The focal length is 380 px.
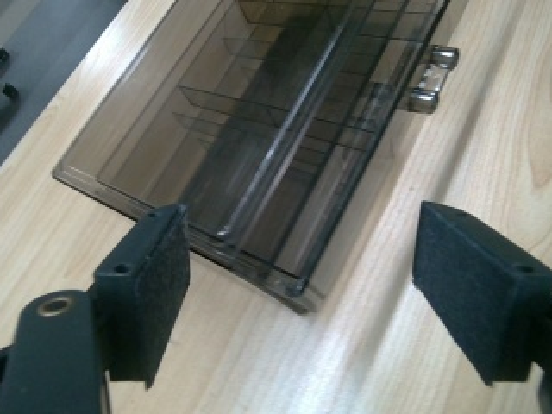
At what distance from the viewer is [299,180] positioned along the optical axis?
0.568ft

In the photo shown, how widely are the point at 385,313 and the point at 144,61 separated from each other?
0.21 m

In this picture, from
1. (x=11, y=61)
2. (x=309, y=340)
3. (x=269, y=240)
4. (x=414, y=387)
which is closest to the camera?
(x=269, y=240)

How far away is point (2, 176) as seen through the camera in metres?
0.39

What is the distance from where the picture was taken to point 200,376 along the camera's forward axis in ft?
0.76

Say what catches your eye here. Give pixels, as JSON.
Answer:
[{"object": "box", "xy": [259, 111]}, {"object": "metal latch", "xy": [430, 78]}]

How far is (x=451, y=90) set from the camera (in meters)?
0.26

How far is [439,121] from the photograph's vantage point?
25.7 cm

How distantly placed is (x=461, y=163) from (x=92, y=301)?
23.4 centimetres

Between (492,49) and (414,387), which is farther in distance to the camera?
(492,49)

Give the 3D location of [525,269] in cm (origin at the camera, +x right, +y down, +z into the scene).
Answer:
(4.6, 1.2, 7.0)

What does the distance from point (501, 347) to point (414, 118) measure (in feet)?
0.71

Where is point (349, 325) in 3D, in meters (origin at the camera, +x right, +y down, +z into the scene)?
(0.042, 0.069, 0.220)

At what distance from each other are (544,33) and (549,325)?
0.27 meters

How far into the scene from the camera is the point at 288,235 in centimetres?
17.9

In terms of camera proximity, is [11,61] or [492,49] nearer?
[492,49]

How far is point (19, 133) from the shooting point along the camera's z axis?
55.23 inches

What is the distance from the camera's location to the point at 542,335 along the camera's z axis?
69 mm
